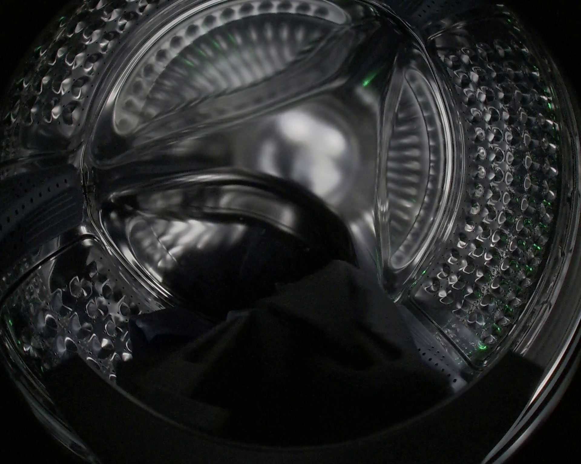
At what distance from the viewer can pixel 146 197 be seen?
0.11m

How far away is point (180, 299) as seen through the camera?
0.16 meters

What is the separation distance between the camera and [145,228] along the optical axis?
0.13 m
